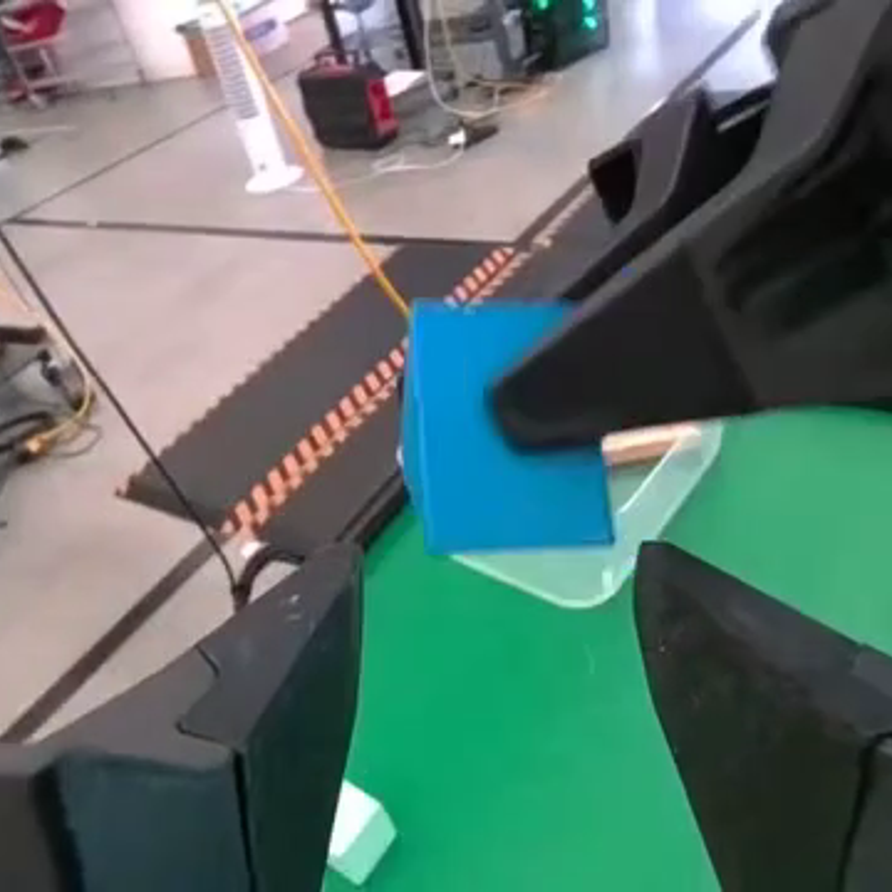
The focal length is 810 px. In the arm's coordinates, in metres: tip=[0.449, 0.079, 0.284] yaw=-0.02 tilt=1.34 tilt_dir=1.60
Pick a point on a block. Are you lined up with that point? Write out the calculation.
Block: at (486, 496)
Spot straight below the gripper: below the image
Gap right in the image ~ 0.000 m
Gap up in the image ~ 0.015 m
Image right, in the arm's axes = (cos(yaw), sin(yaw)) = (cos(-0.02), sin(-0.02)) = (1.000, -0.020)
Image up, in the arm's axes = (-sin(yaw), cos(yaw)) = (0.020, 1.000)
Move = gap right * image right + gap up * image up = 0.000 * (1.000, -0.020) + 0.015 * (0.020, 1.000) = (0.000, 0.015) m
Goal = tip + move = (0.449, 0.079) + (0.000, 0.015) = (0.449, 0.094) m
Length of the move = sqrt(0.000**2 + 0.015**2) = 0.015 m
Lined up (within 0.02 m)? 0.015 < 0.02, so yes
